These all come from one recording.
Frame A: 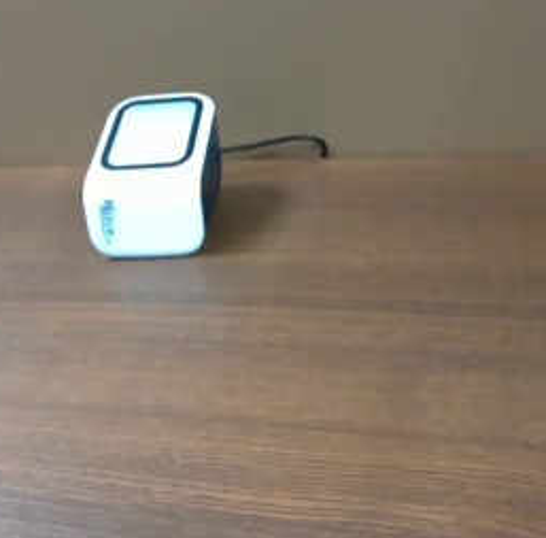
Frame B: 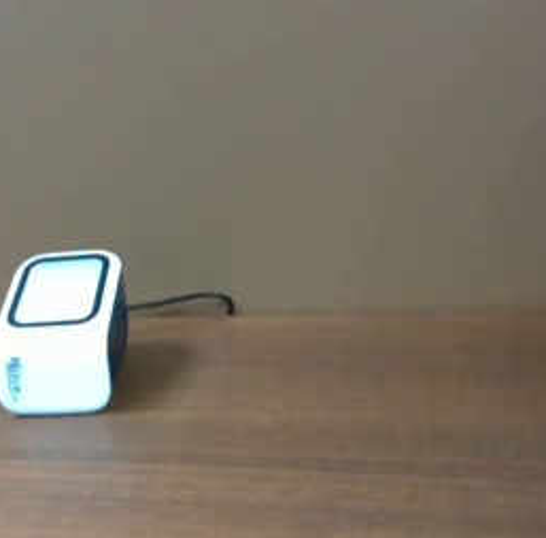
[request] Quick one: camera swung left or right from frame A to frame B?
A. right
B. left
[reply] A. right
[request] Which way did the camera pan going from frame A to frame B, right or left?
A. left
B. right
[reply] B. right
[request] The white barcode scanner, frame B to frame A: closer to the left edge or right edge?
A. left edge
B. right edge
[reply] B. right edge
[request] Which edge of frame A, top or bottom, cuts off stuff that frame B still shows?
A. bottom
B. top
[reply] B. top
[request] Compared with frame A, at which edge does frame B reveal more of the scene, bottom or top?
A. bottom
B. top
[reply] B. top
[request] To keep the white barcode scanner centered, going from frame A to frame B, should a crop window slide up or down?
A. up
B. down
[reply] B. down
